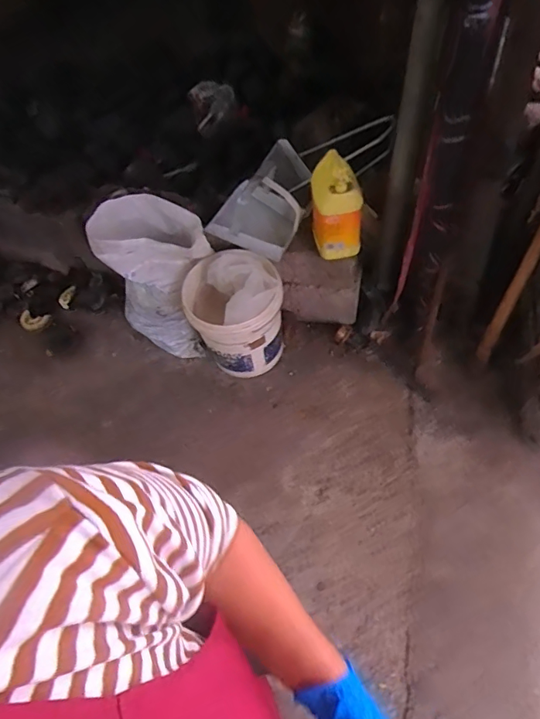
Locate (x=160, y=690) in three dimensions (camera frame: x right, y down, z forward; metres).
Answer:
(-0.053, 0.160, 0.234)

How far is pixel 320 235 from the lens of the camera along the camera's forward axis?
1480 mm

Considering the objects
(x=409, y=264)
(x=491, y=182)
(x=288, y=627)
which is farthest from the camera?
(x=409, y=264)

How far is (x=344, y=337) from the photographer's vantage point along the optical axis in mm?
1722

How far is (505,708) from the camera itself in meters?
1.119

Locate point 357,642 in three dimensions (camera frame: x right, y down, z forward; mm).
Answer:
(225, 730, 1246)

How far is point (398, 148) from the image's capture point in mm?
1394

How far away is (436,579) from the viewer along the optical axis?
1298mm

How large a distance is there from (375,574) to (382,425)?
0.461 metres

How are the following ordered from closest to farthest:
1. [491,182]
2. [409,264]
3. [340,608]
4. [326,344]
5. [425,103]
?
[425,103] → [340,608] → [491,182] → [409,264] → [326,344]

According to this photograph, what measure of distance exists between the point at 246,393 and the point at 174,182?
982 mm

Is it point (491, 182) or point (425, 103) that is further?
point (491, 182)

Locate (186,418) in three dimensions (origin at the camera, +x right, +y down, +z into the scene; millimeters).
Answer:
(-292, 208, 1697)

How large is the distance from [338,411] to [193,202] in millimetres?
945

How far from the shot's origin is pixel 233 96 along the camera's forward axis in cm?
196.4

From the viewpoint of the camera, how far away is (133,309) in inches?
68.58

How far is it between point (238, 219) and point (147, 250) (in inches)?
11.93

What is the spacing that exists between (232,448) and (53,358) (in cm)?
84.2

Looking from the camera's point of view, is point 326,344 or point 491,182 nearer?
point 491,182

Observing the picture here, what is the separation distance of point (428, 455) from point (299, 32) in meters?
1.936

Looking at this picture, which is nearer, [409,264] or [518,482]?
[518,482]

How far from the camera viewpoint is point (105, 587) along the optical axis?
22.4cm

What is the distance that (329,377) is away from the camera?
171.2 cm
